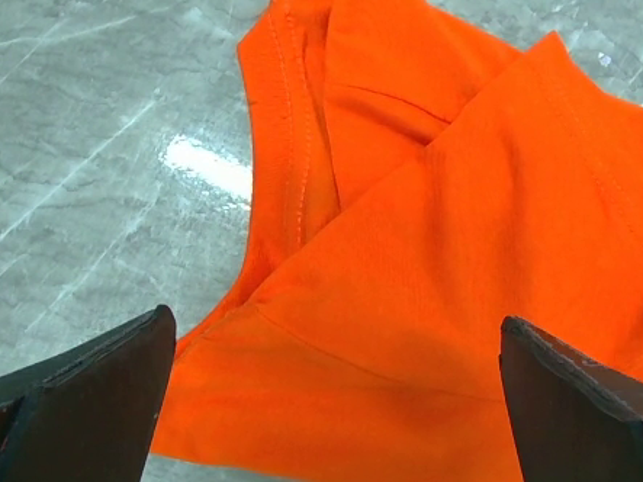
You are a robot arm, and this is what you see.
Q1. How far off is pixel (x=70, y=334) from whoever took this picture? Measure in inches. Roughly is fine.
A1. 10in

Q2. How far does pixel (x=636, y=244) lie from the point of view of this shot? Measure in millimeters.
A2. 266mm

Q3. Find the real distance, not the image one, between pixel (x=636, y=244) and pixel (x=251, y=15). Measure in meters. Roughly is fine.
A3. 0.21m

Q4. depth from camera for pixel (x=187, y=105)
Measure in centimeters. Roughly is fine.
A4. 27cm

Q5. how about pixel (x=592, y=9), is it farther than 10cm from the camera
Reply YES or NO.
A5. YES

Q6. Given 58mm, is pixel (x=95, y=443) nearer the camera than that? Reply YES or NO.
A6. NO

